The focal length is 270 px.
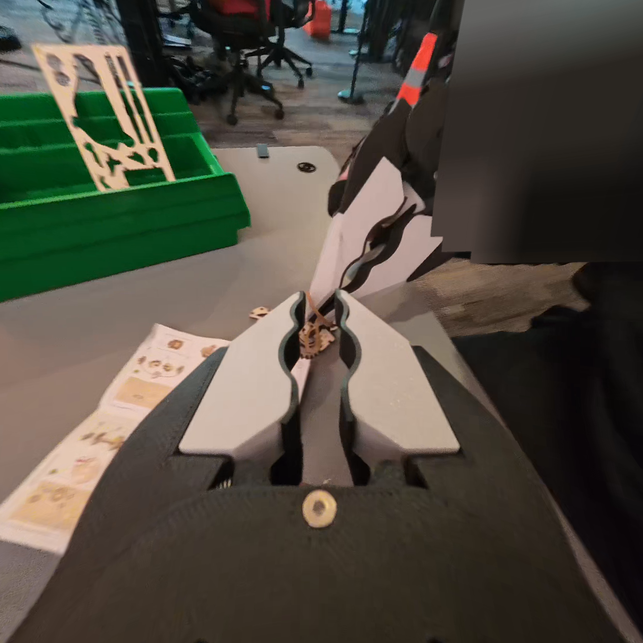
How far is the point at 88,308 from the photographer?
0.28m

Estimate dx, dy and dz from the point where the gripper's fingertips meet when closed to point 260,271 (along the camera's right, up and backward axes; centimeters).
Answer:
(-7.7, 4.7, -18.6)

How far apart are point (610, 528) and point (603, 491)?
29 millimetres

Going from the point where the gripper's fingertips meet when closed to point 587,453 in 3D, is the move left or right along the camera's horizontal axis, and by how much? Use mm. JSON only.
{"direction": "right", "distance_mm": 248}

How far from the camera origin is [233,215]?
31.3 cm

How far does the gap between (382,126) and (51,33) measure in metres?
4.16

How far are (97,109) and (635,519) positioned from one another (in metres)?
0.68

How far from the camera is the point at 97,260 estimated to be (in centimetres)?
28.2

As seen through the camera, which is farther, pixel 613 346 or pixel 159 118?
pixel 159 118

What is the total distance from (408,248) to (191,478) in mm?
154

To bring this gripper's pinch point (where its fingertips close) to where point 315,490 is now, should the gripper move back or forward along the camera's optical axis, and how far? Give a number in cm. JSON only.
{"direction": "back", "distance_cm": 10.0}

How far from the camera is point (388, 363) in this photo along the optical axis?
0.286 ft

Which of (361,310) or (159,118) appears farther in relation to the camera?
(159,118)

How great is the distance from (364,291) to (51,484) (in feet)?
0.80

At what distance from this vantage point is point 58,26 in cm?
248.0

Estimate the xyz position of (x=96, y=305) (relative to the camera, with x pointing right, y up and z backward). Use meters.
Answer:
(-0.236, 0.017, -0.283)

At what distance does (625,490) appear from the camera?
8.76 inches

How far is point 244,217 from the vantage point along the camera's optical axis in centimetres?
32.4

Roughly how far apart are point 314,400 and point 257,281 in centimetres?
16.0

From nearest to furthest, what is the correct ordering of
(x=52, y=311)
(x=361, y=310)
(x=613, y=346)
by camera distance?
(x=361, y=310) → (x=613, y=346) → (x=52, y=311)

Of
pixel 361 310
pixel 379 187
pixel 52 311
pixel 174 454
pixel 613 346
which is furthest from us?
pixel 52 311

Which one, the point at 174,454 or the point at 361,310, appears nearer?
the point at 174,454

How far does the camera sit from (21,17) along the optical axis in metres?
2.54

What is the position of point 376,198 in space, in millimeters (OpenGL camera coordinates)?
(32, 70, -154)

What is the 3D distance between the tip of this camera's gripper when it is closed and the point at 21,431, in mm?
266

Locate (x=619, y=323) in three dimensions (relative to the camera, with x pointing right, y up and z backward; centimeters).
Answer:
(27.1, -0.2, -24.6)

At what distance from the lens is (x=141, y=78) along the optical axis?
115.9cm
